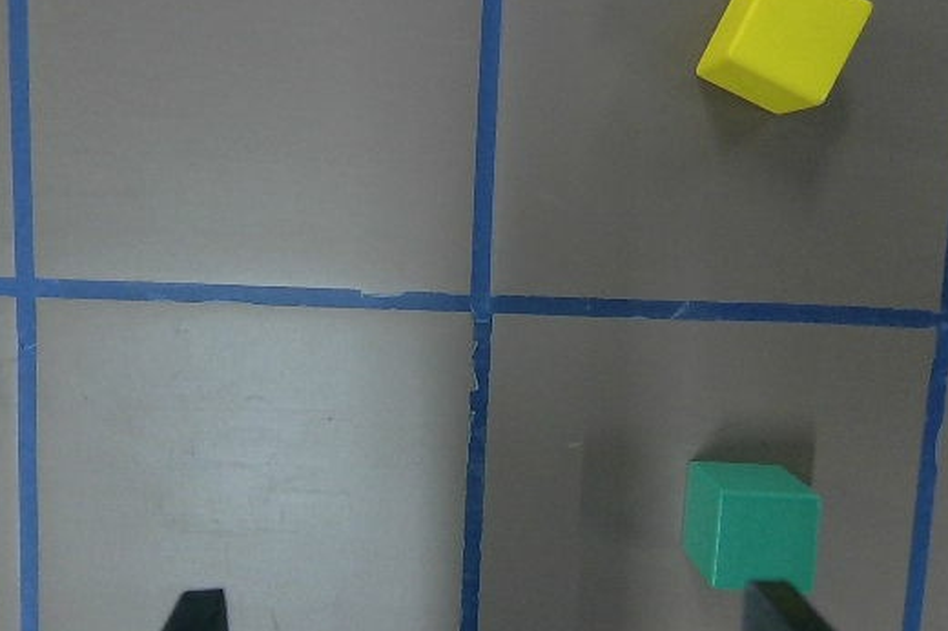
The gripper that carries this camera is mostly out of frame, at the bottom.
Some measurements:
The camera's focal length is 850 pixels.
In the gripper's forward direction, the gap from the tips to the green block at (750, 515) measures 0.235 meters.
In the gripper's forward direction, the gap from the tips to the yellow block at (792, 24) measures 0.235 meters.
Taken left-right from the claw, the green block at (750, 515) is located 0.145 meters to the right.
